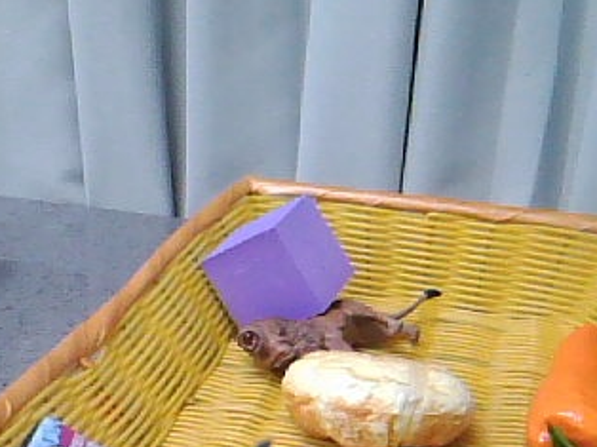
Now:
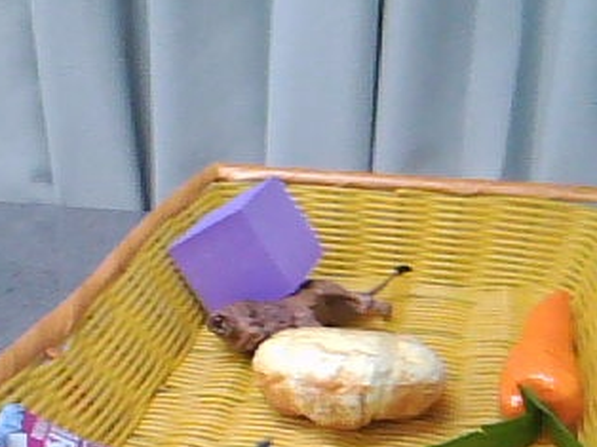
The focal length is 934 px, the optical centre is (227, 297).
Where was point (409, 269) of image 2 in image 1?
[438, 292]
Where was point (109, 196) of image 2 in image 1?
[139, 200]
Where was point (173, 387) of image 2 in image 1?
[201, 400]
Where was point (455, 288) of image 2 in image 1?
[484, 314]
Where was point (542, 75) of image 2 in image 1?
[580, 104]
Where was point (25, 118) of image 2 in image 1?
[61, 119]
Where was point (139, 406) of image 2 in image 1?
[168, 418]
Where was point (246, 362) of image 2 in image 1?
[274, 379]
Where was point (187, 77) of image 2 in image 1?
[224, 86]
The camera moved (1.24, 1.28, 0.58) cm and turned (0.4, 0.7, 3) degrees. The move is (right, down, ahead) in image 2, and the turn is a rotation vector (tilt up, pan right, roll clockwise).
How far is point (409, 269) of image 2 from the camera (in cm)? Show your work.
Match in image 1: (438, 292)
Lens distortion: small
Without the rotation = (438, 292) rotated by (-0.4, -0.7, -3) degrees = (426, 288)
Disparity in y = 288 - 269 = 19 px
Pixels from centre = 288 - 297 = -9 px
Depth = (focal length × move down - pixels from centre × move ahead) / disparity = (934 × 1.28 - (-9) × 0.58) / 19 = (1195.52 - (-5.22)) / 19 = 1200.74 / 19 = 63.2 cm
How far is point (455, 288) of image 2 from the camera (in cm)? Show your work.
Match in image 1: (484, 314)
Lens distortion: small
Without the rotation = (484, 314) rotated by (-0.4, -0.7, -3) degrees = (473, 307)
Disparity in y = 307 - 288 = 19 px
Pixels from centre = 307 - 297 = 10 px
Depth = (focal length × move down - pixels from centre × move ahead) / disparity = (934 × 1.28 - 10 × 0.58) / 19 = (1195.52 - 5.8) / 19 = 1189.72 / 19 = 62.6 cm
